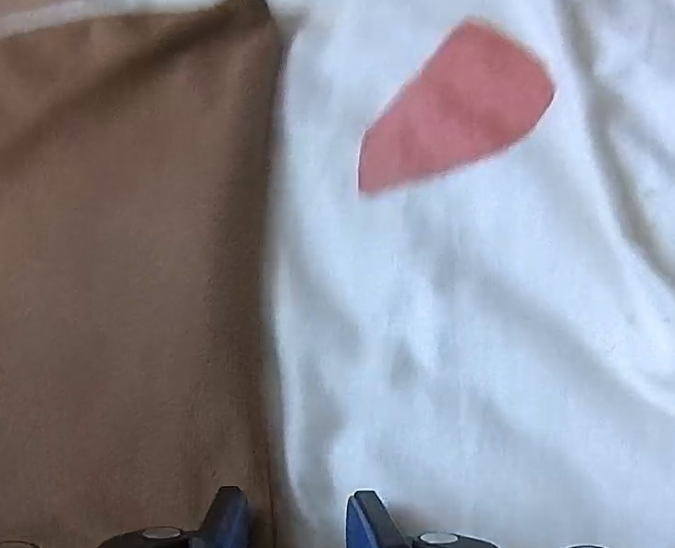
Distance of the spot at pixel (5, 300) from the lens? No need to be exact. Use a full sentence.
Along the camera's viewing axis, the spot at pixel (5, 300) is 24 cm out.

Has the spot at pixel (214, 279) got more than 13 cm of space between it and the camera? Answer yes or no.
Yes.

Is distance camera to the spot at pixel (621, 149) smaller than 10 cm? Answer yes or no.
No.

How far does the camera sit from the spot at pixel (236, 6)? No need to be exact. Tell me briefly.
The spot at pixel (236, 6) sits 27 cm from the camera.

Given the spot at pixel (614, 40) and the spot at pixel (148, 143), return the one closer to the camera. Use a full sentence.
In this photo, of the spot at pixel (614, 40) and the spot at pixel (148, 143), the one closer to the camera is the spot at pixel (614, 40).

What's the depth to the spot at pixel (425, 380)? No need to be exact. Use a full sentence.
From where the picture was taken, the spot at pixel (425, 380) is about 18 cm away.

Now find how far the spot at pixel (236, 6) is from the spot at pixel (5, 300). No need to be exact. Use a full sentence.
Measured point to point, the spot at pixel (5, 300) and the spot at pixel (236, 6) are 15 cm apart.

